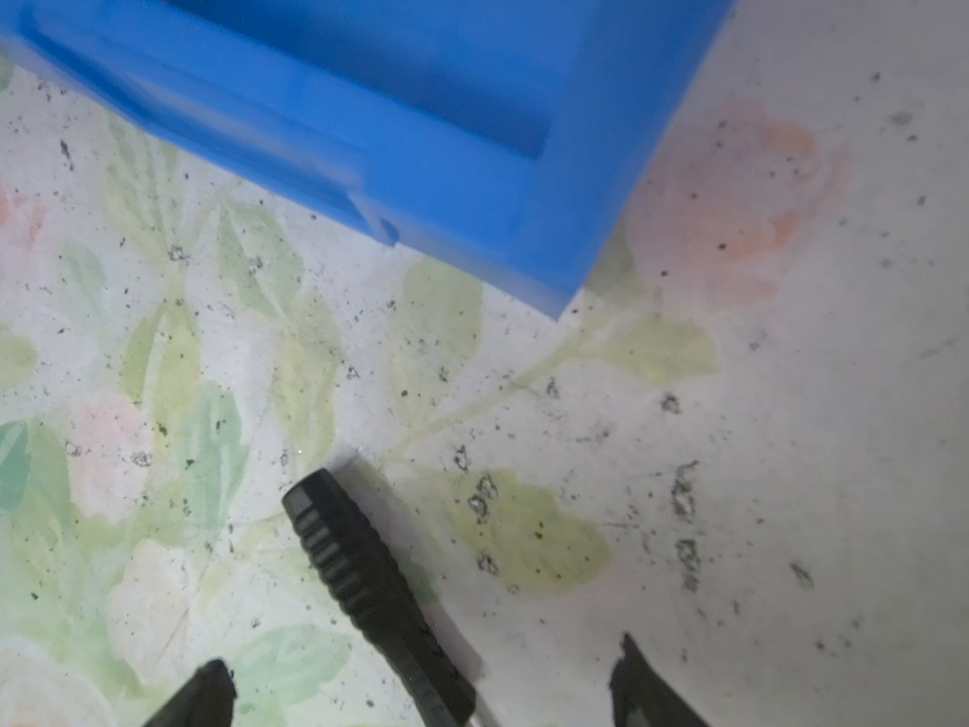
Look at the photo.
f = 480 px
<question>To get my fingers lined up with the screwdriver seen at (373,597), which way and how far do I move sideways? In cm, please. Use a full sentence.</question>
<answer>I need to move sideways to line up with the screwdriver seen at (373,597), and the move is 1.2 cm left.</answer>
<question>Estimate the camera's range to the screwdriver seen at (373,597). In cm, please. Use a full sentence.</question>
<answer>The screwdriver seen at (373,597) has a depth from the camera of 12.4 cm.</answer>
